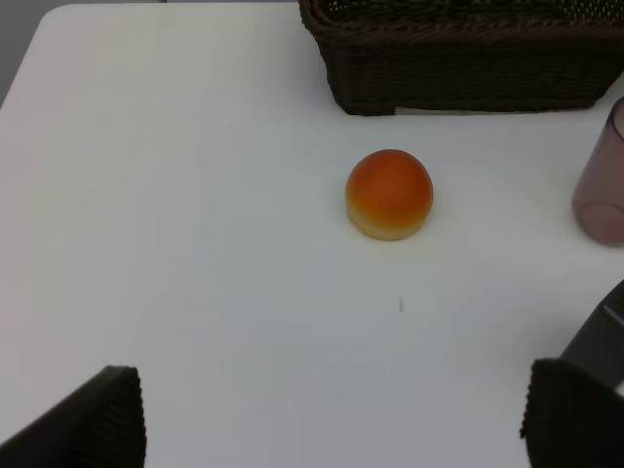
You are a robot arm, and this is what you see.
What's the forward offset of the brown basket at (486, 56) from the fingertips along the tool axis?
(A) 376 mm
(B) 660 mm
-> A
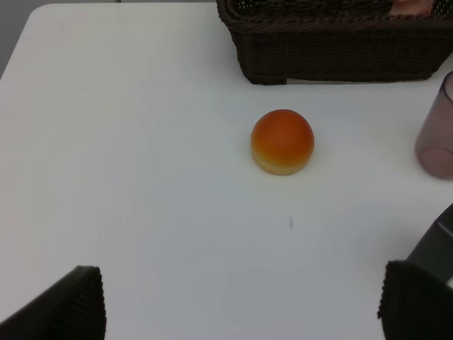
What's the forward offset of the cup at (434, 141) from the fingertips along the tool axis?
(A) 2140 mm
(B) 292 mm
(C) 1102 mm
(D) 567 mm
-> B
